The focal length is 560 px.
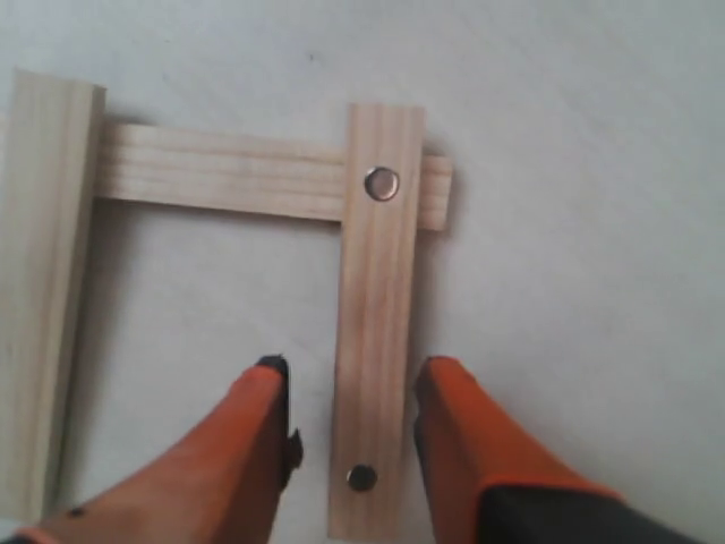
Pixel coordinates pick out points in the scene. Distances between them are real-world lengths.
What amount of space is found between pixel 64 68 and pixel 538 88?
11.5cm

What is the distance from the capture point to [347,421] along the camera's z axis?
0.433 ft

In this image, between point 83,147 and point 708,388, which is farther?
point 708,388

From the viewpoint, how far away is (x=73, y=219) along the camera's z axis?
128 mm

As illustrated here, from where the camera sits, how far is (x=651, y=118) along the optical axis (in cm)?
14.0

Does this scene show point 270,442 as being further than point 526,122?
No

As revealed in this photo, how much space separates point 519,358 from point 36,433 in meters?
0.121

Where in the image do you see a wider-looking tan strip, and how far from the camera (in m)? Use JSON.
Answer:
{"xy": [44, 283], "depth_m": 0.130}

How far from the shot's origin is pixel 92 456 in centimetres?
14.6

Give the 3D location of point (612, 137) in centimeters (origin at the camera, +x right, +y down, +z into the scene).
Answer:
(6.3, -2.7, 14.0)

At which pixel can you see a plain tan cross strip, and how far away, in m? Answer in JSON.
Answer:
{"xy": [227, 173], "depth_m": 0.132}

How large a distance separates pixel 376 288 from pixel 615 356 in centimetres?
6.8

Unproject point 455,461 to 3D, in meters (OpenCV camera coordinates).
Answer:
(0.015, 0.034, 0.089)

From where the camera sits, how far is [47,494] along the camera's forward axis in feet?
0.460

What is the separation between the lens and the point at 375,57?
137 mm

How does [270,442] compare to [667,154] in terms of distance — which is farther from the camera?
[667,154]

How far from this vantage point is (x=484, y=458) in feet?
0.258

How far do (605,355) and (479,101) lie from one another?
0.073 metres

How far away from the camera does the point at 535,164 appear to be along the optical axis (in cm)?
14.1
